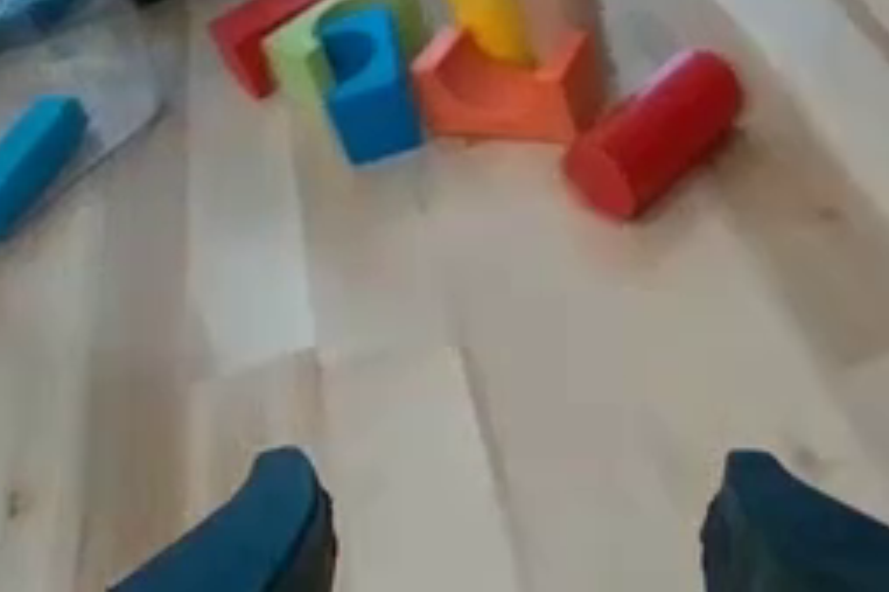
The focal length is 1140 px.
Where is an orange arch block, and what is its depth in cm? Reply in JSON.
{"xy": [488, 99], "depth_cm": 41.5}
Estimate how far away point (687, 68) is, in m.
0.37
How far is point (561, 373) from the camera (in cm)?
32.9
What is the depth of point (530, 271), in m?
0.36
